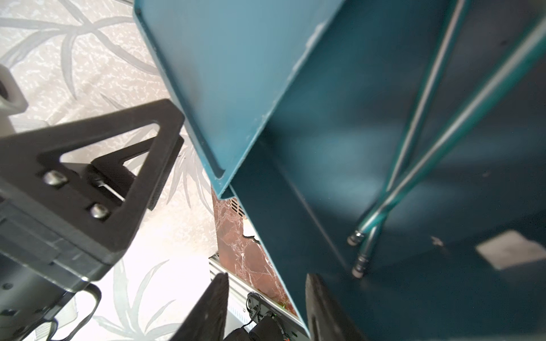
(1) Estimate the distance from the camera to point (198, 175). Use metres. Tell me briefly.
Solution: 0.643 m, roughly.
(2) I want to know how far point (403, 217) is from the camera. Use metres. Tell me briefly.
Solution: Its depth is about 0.116 m.
(3) Need the closer of point (484, 213) and point (165, 52) to the camera. Tell me briefly.
Solution: Closer: point (484, 213)
(4) need distance point (165, 52) to point (198, 175)
Use metres. Tell me briefly.
Solution: Somewhere around 0.519 m.
(5) Which is further into the scene, point (153, 39) or point (440, 199)? Tell me briefly.
Solution: Point (153, 39) is further away.
(6) Find the depth of point (313, 253). Use metres. Tell me briefly.
Solution: I'd estimate 0.140 m.
